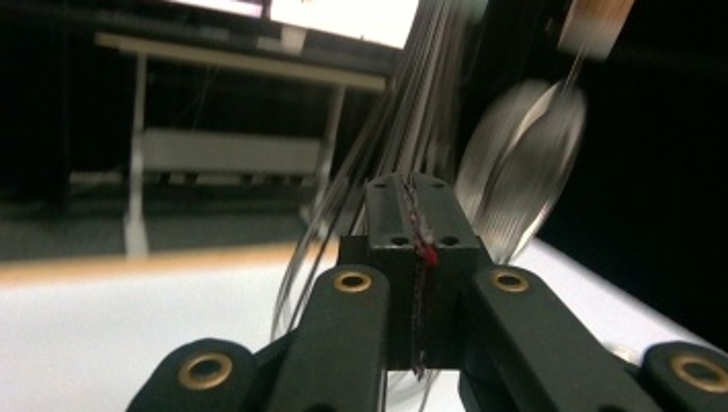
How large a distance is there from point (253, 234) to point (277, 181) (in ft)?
1.24

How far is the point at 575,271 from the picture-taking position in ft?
2.17

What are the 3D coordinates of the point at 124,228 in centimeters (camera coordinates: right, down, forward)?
(-91.5, 8.6, 169.1)

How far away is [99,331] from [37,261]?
1370mm

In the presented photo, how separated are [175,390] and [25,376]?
12.88 inches

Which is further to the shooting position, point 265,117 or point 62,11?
point 265,117

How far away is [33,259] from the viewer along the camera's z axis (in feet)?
4.68

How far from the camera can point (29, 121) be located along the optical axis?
1.48m

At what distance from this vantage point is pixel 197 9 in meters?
1.47

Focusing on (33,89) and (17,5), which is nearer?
(17,5)

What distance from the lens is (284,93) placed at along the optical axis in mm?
1936

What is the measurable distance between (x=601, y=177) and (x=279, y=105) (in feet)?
4.28

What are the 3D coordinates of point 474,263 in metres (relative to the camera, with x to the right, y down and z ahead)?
(0.021, 0.011, 0.083)

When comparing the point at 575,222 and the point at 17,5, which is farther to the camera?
the point at 575,222

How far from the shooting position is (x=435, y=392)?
1.204 ft

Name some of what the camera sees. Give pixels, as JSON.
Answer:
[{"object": "blurred whisk", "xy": [380, 156]}, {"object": "strainer", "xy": [517, 185]}]

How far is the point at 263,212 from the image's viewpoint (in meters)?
2.14

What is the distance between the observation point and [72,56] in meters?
1.70
